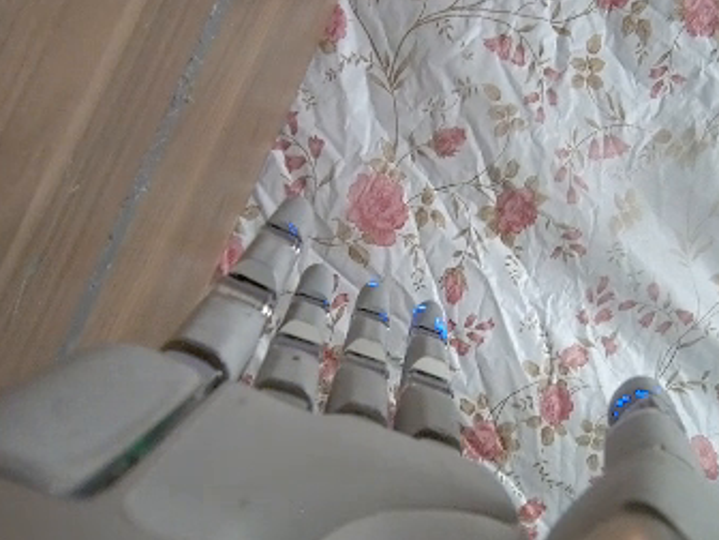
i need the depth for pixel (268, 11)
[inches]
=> 16.2 inches
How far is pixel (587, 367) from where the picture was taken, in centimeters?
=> 59.6 centimeters
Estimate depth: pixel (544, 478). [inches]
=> 23.4 inches
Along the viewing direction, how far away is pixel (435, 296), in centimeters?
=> 59.3 centimeters
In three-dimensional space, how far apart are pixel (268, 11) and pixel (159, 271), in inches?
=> 8.4 inches
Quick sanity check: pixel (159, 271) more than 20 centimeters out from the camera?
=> yes
